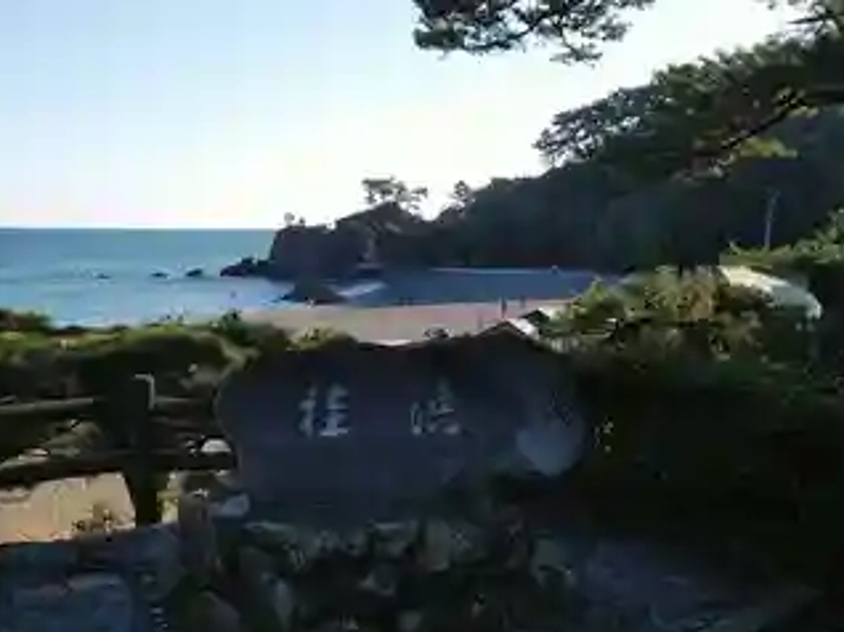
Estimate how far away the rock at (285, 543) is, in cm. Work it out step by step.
Edges: (245, 526), (324, 540)
True size ≈ 27.1 cm
Size in the image = √((324 − 245)² + (540 − 526)²) = 80 px
Focal length ≈ 1380 px
Distance = focal length × true size ÷ size in the image = 1380 × 27.1 ÷ 80 = 467.5 cm
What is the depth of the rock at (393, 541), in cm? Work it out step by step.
Edges: (372, 538), (419, 538)
True size ≈ 15.9 cm
Size in the image = 419 − 372 = 47 px
Distance = focal length × true size ÷ size in the image = 1380 × 15.9 ÷ 47 = 466.9 cm
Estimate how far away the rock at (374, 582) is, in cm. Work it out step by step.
Edges: (356, 583), (398, 583)
True size ≈ 14.0 cm
Size in the image = 398 − 356 = 42 px
Distance = focal length × true size ÷ size in the image = 1380 × 14.0 ÷ 42 = 460.0 cm
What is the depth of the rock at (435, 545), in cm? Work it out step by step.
Edges: (438, 520), (432, 572)
True size ≈ 17.8 cm
Size in the image = √((438 − 432)² + (572 − 520)²) = 52 px
Distance = focal length × true size ÷ size in the image = 1380 × 17.8 ÷ 52 = 472.4 cm
